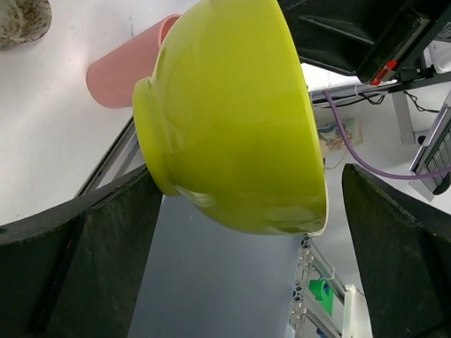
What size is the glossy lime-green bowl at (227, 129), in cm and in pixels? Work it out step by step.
True size ~ 8.5 cm
Edges: (195, 6), (253, 233)
Size in pixels = sqrt((253 - 195)**2 + (233 - 6)**2) = 234 px
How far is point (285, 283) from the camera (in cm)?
71.8
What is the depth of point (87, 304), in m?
0.09
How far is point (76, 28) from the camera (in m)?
0.39
